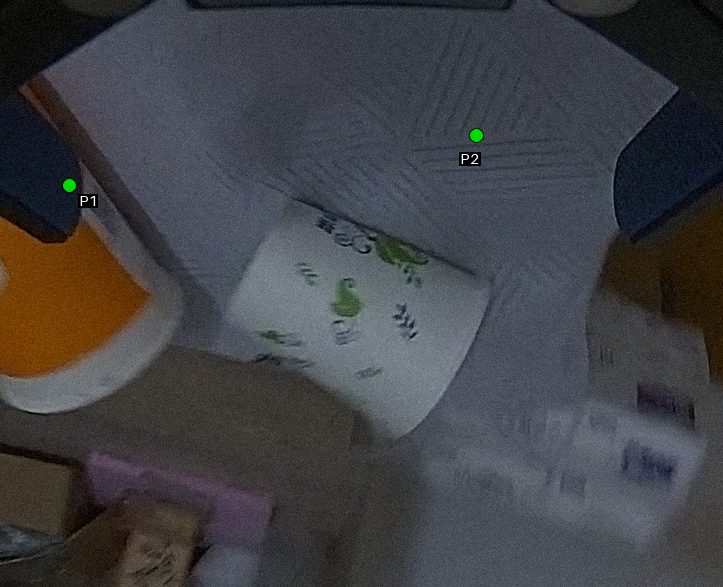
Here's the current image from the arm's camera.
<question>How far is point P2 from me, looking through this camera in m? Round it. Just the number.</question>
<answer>0.28</answer>
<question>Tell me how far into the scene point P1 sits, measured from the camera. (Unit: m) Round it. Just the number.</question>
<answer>0.14</answer>
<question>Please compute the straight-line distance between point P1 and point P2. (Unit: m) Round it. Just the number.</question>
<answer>0.17</answer>
